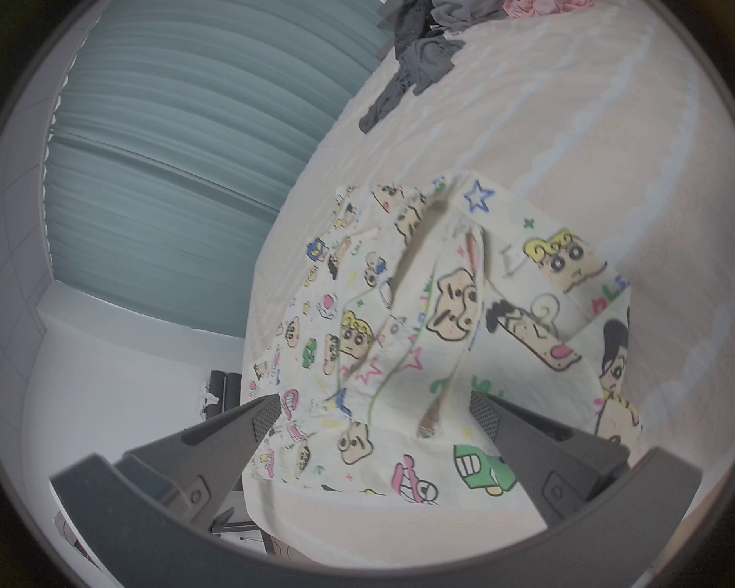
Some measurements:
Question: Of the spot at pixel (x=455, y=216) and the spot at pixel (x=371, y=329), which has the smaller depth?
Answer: The spot at pixel (x=455, y=216).

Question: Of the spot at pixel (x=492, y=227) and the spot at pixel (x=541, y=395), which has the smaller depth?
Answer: The spot at pixel (x=541, y=395).

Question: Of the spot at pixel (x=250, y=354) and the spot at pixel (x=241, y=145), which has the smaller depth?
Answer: The spot at pixel (x=250, y=354).

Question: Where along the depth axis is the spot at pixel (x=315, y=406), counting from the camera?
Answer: 23.3 cm.

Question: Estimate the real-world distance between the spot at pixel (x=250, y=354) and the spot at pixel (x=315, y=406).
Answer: 58.7 cm.

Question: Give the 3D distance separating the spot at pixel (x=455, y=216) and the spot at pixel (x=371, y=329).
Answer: 12.3 cm.

